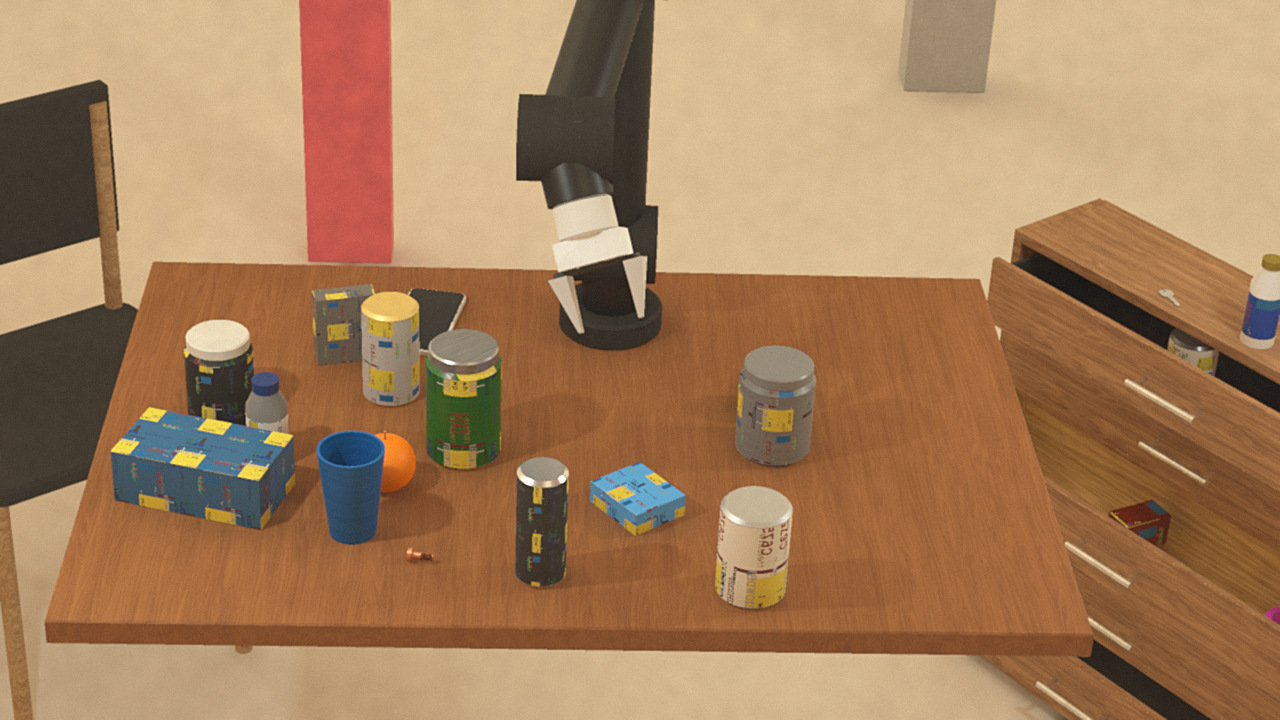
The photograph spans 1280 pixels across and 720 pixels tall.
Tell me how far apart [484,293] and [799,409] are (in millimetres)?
535

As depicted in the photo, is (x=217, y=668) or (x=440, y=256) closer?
(x=217, y=668)

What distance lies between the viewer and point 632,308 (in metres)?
2.915

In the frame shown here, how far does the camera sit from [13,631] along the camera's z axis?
3521 mm

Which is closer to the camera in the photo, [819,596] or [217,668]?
[819,596]

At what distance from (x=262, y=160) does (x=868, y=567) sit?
3105mm

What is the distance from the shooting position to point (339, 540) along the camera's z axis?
2.535 metres

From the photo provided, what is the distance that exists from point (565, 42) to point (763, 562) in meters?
0.639

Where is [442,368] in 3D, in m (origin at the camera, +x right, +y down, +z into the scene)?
(-0.216, 0.009, 2.603)

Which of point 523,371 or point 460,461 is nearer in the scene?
point 460,461

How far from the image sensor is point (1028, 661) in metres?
3.787

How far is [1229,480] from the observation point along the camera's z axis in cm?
353.5

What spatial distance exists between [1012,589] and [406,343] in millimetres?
745

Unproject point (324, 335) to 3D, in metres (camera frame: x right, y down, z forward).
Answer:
(-0.375, -0.029, 2.828)

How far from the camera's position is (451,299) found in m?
2.982

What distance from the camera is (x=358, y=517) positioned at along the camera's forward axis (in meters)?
2.514

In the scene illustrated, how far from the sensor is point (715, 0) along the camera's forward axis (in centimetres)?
628.8
